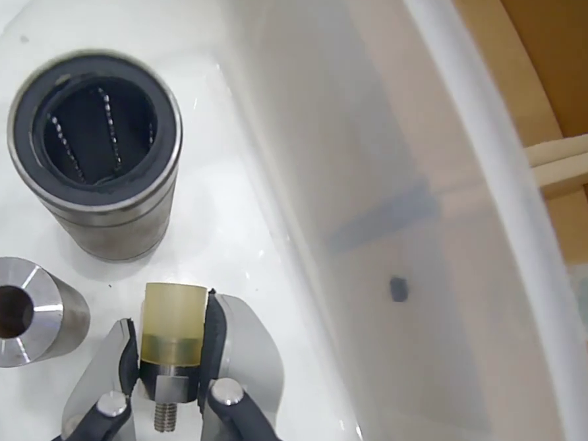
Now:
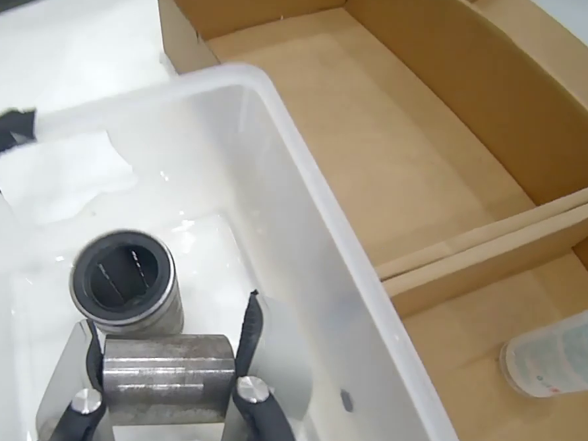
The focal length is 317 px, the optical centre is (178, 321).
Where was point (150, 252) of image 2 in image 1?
[137, 93]
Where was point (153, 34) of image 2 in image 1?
out of view
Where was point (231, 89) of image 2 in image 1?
out of view
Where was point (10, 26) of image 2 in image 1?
out of view
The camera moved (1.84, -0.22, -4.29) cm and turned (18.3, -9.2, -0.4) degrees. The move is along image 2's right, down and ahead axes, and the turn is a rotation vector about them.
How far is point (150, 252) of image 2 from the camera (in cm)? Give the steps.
In image 1: (137, 93)
Lens distortion: too large to triangulate
Depth by eye ≈ 15.2 cm
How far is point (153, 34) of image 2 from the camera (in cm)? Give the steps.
In image 1: out of view, so can't triangulate
Depth by eye ≈ 32.3 cm
